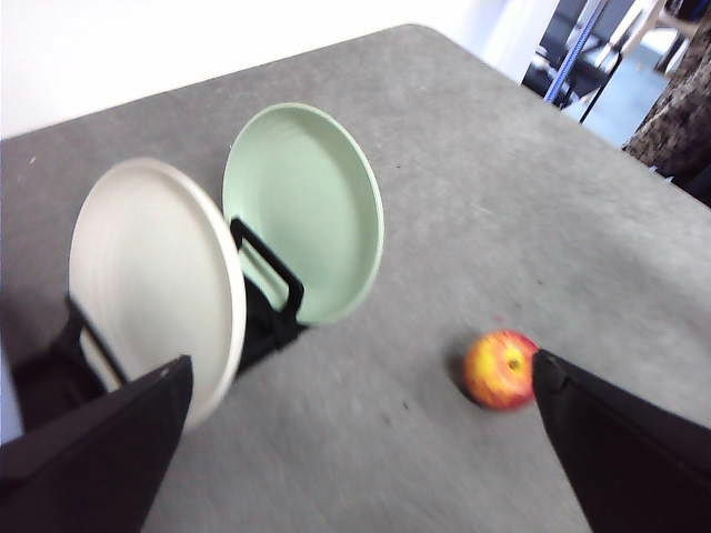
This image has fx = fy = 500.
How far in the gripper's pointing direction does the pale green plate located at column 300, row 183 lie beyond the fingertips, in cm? 37
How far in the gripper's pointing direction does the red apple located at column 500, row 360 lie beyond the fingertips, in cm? 29
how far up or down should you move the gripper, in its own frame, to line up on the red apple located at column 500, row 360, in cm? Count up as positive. -17
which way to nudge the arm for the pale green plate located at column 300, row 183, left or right left
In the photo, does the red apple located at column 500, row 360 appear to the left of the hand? No
